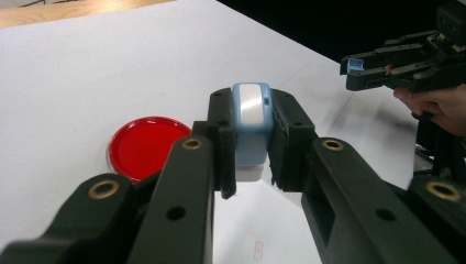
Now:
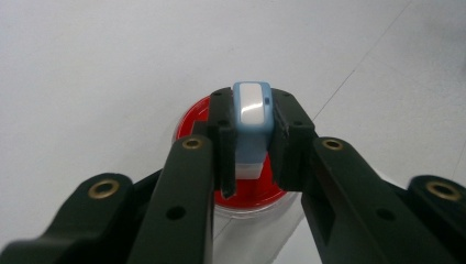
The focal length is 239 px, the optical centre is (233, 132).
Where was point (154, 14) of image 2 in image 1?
[109, 67]
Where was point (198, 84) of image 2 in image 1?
[134, 113]
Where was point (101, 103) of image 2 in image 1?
[57, 121]
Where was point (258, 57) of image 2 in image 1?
[182, 100]
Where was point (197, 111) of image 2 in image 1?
[129, 127]
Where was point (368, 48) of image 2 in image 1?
hidden
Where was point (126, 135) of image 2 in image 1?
[74, 142]
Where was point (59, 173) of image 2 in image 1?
[15, 164]
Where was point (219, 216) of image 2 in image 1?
hidden
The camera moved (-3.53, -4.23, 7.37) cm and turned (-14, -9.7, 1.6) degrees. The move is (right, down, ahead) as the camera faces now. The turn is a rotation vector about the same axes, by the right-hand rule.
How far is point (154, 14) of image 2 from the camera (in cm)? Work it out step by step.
Same point in image 1: (109, 67)
Lens distortion: small
Corrected for the turn = (109, 67) rotated by (14, 9.7, -1.6) degrees = (145, 9)
Parallax in x = 145 - 154 = -9 px, too small to triangulate
Depth by eye ≈ 20.8 cm
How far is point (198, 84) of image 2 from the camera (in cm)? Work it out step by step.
Same point in image 1: (134, 113)
Lens distortion: small
Corrected for the turn = (134, 113) rotated by (14, 9.7, -1.6) degrees = (174, 57)
Parallax in y = 57 - 84 = -27 px
Pixels from centre = 57 - 132 = -75 px
Depth = (focal length · move down - pixels from centre · move ahead) / parallax = (239 · (-4.23) - (-75) · 7.37) / (-27) = (-1010.97 - (-552.75)) / (-27) = -458.22 / (-27) = 17.0 cm
